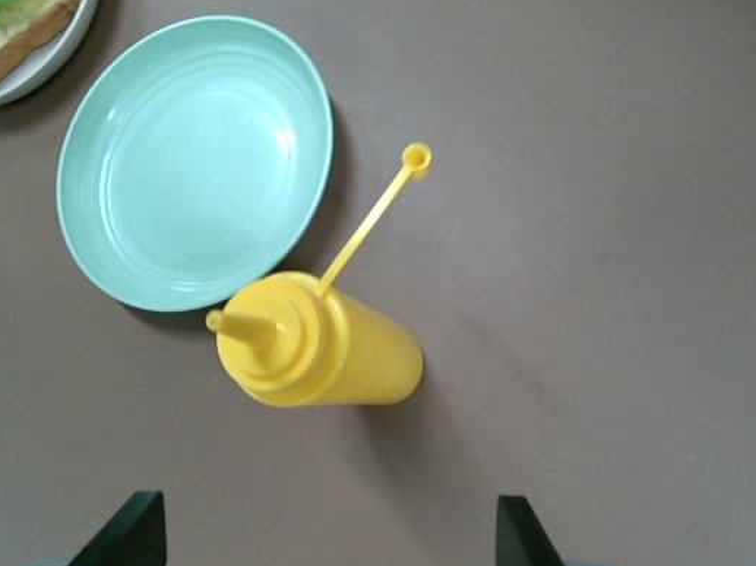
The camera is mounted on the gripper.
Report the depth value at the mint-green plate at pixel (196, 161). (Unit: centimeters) Around 38.1 cm
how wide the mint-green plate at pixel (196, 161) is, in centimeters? Around 19.7 cm
